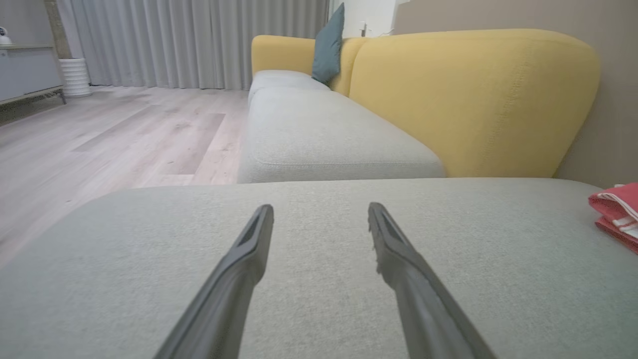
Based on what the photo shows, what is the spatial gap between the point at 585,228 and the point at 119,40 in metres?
4.193

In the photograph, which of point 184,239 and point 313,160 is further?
point 313,160

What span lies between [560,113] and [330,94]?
3.223 feet

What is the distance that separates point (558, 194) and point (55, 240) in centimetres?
78.9

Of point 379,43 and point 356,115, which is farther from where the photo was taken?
point 379,43

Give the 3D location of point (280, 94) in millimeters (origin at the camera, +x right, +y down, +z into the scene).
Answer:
(-192, -481, 1214)

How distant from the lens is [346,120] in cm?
82.5

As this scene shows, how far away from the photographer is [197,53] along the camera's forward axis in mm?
3072

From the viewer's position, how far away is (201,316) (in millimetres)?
58

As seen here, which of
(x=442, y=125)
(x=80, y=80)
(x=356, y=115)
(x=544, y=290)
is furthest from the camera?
(x=80, y=80)

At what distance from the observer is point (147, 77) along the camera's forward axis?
3074 millimetres

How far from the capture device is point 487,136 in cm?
60.9

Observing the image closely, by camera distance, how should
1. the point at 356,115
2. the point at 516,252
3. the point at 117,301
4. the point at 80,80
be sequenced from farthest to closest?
1. the point at 80,80
2. the point at 356,115
3. the point at 516,252
4. the point at 117,301

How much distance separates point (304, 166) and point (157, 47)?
11.595 ft

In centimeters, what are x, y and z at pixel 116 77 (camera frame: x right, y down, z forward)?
(-258.4, -144.5, 299.3)

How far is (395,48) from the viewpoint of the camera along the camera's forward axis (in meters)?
1.033

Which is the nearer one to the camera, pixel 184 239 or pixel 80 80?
pixel 184 239

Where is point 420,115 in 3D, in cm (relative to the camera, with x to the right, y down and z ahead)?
(35.4, -26.0, 84.1)

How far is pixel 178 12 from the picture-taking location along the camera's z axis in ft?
9.237

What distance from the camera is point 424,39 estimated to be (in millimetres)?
879

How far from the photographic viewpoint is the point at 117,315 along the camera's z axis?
191 millimetres

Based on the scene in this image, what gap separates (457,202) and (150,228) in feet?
1.406

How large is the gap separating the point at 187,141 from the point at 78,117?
108.1 cm
